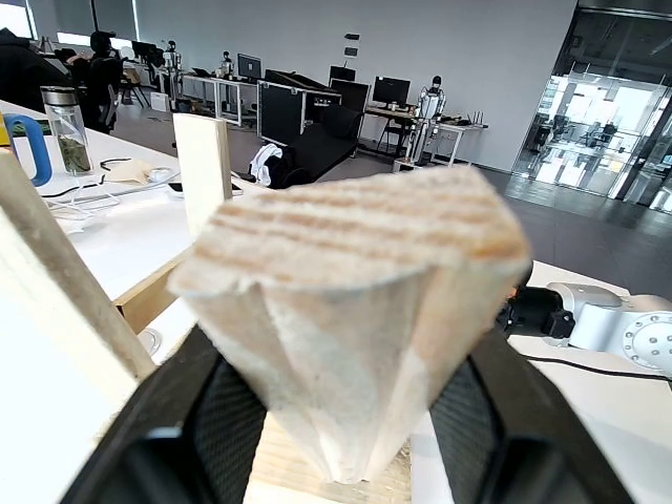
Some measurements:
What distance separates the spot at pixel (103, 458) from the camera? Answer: about 2.0 inches
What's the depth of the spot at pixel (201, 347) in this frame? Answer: about 2.5 inches
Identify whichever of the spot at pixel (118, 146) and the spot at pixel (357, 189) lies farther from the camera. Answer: the spot at pixel (118, 146)
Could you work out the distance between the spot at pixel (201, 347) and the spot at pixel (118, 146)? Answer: about 49.8 inches
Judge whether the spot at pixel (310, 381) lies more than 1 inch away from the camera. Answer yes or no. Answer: yes
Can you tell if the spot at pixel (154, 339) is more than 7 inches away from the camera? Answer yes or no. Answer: yes
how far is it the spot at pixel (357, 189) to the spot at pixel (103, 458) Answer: about 2.5 inches
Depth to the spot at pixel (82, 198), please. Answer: about 25.3 inches
